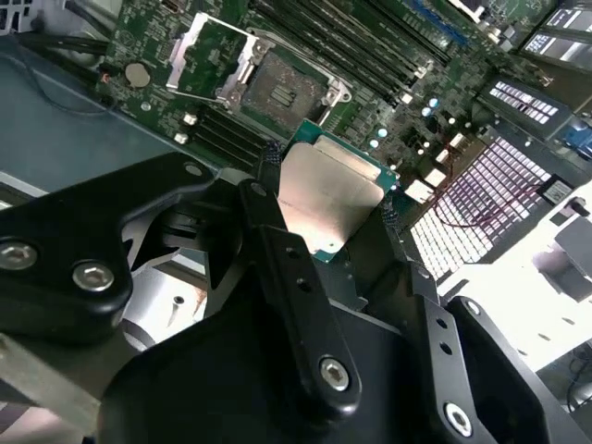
Given 530mm, is the spot at (x=88, y=93) nearer the camera than that? Answer: Yes
I'd like the distance from the camera to the spot at (x=89, y=154). Give it in mm. Digits only. Answer: 279
How far is the cpu at (x=328, y=198) from the spot at (x=547, y=324)? Give it in mm. Digits only. Answer: 509
is the cpu at (x=328, y=198) nearer to camera compared to the spot at (x=57, y=49) Answer: Yes
What's the distance from my viewpoint to the spot at (x=390, y=329)? Give it in mm. Digits only. Answer: 91
What is the distance between the camera and the spot at (x=486, y=299)? Give it in mm. Digits only. Answer: 475
What is the depth value of the spot at (x=547, y=324)? Give it in mm. Digits only. Answer: 499
need distance the spot at (x=57, y=49) to the spot at (x=297, y=352)
Give it in mm. Digits only. Answer: 370
